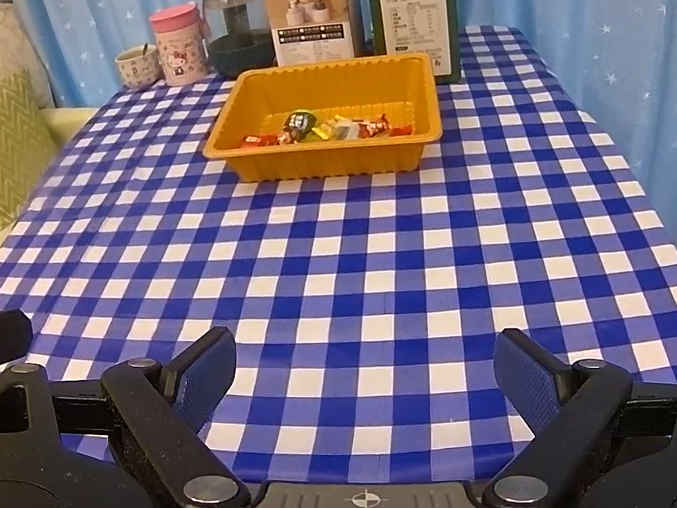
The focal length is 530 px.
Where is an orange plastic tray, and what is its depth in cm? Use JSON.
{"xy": [395, 85], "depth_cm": 73.1}
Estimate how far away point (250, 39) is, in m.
0.91
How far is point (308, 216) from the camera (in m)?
0.58
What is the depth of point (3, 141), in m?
1.22
